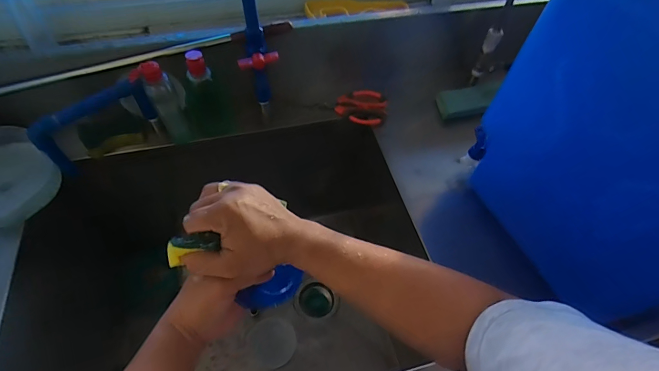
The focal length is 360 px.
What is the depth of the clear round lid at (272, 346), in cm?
83.1
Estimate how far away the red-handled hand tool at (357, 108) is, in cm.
72.9
